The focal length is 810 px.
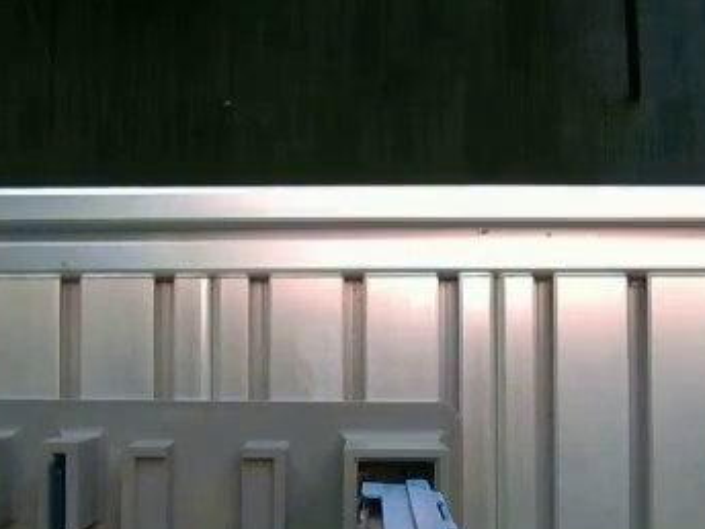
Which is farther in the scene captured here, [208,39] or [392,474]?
[208,39]

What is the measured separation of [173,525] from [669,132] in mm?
1058

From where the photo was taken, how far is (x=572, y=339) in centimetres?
33.7

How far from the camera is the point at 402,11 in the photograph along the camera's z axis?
121.1 cm

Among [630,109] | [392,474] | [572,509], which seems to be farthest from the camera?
[630,109]

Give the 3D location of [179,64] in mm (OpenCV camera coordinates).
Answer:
(-250, -287, 1206)

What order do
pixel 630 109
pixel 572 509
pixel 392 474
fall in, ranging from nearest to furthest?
1. pixel 392 474
2. pixel 572 509
3. pixel 630 109

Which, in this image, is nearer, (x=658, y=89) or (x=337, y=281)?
(x=337, y=281)

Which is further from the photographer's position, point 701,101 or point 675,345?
point 701,101

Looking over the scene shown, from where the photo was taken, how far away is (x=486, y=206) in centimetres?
34.4

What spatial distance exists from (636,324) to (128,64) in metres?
1.024

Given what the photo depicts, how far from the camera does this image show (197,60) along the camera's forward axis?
120.6 cm

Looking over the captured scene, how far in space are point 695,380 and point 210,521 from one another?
210 millimetres

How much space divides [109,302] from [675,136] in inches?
40.88

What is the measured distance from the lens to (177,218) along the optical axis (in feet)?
1.129

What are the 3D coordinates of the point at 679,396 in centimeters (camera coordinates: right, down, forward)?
(13.8, 5.6, 33.4)

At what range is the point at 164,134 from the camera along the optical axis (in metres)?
1.194

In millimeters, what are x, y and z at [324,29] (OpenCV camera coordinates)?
(-39, -338, 1209)

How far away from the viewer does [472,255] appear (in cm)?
34.2

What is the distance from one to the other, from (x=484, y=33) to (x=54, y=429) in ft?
3.330

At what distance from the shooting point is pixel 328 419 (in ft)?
1.075

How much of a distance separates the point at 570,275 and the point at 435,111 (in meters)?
0.880

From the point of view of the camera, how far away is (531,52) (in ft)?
3.943
